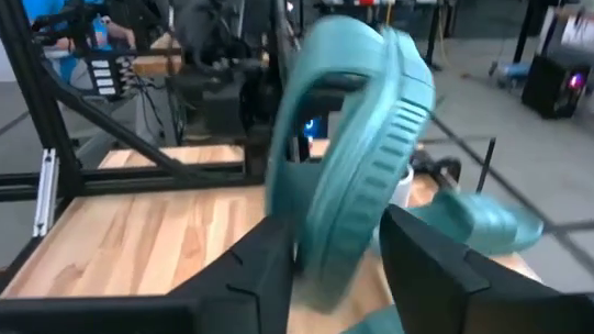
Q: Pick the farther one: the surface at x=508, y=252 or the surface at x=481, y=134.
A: the surface at x=481, y=134
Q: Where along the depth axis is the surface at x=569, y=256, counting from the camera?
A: 65.0 inches
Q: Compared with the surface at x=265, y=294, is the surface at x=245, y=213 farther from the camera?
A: yep
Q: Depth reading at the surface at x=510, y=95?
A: 136.0 inches
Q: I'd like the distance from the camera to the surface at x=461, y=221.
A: 19.0 inches
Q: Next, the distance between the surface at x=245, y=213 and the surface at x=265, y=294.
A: 23.8 inches
